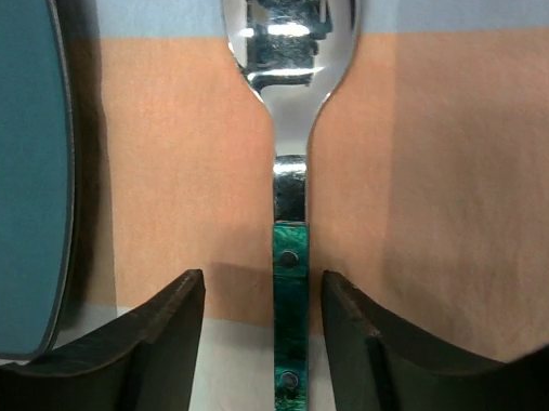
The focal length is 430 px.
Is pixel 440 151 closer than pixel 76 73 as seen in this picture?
Yes

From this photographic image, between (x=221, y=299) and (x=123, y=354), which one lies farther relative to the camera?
(x=221, y=299)

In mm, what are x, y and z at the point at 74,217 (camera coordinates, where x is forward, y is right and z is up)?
(153, -73, -5)

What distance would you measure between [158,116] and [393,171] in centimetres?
8.3

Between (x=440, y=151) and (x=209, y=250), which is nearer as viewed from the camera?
(x=440, y=151)

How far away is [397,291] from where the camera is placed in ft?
0.468

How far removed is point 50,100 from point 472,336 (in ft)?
0.534

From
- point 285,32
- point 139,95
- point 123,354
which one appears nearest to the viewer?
point 123,354

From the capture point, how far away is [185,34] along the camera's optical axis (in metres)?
0.145

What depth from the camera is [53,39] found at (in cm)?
14.0

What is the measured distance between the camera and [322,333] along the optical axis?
0.151 m

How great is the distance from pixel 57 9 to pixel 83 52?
0.056 feet

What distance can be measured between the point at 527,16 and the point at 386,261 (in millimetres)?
81

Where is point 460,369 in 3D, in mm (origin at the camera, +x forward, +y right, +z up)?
(64, 28, -25)

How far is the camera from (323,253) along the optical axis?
5.77 inches

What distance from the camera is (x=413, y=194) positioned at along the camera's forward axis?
5.36 inches

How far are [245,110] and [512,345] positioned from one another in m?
0.116

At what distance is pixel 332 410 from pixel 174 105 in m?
0.125

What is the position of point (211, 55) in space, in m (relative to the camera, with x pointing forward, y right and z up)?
(0.144, -0.021, 0.050)

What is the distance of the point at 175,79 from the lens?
5.84 inches

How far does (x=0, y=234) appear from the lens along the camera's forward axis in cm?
15.9

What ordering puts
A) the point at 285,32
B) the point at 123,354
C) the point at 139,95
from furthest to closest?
the point at 139,95
the point at 285,32
the point at 123,354

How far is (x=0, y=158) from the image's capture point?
0.153 meters
